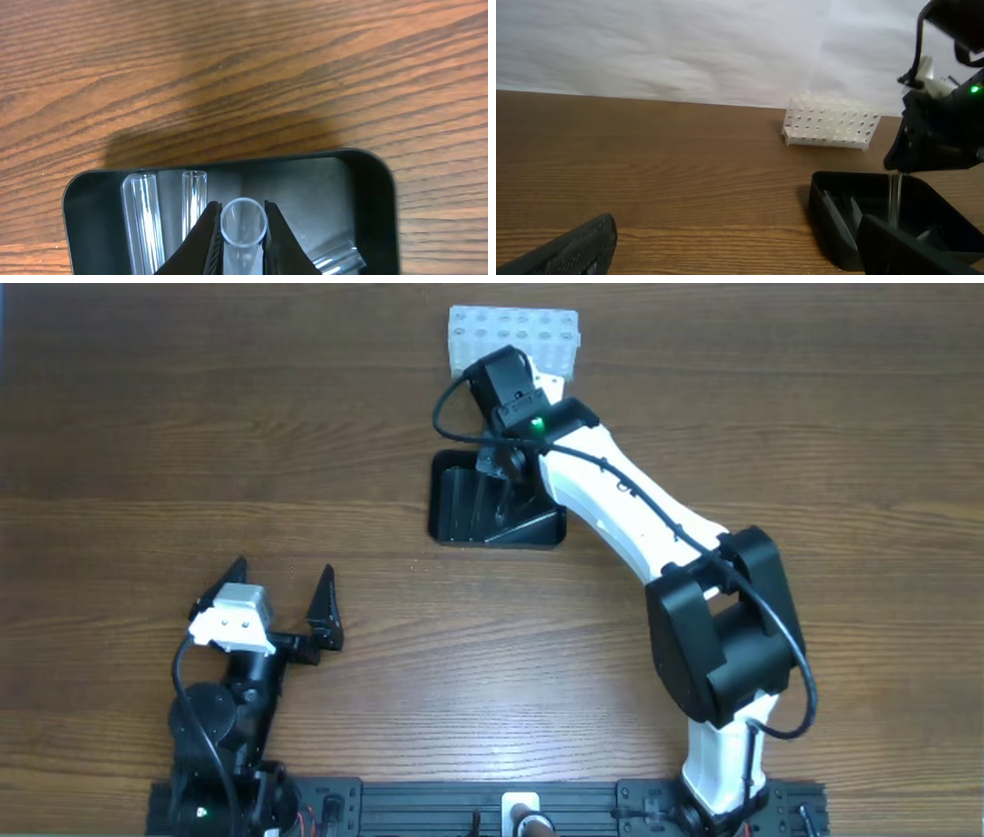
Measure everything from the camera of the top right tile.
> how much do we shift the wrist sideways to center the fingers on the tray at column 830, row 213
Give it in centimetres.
right: 11.1
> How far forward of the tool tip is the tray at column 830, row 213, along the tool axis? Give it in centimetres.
15.8
